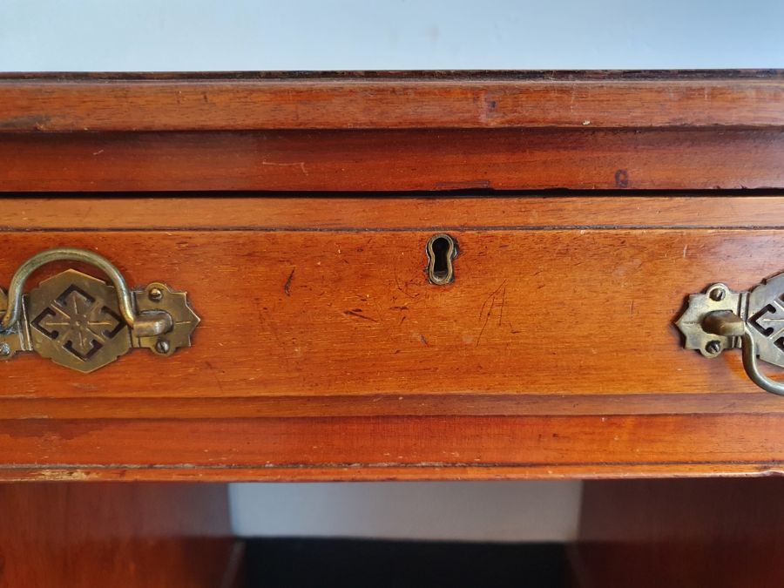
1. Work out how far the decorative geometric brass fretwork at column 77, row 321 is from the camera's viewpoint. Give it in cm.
27.2 centimetres
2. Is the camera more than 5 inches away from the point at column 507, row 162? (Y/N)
Y
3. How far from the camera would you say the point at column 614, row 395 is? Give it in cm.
29.8 centimetres
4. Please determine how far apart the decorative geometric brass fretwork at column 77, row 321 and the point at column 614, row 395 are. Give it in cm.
23.3 centimetres
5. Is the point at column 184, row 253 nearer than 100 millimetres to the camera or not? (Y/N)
N
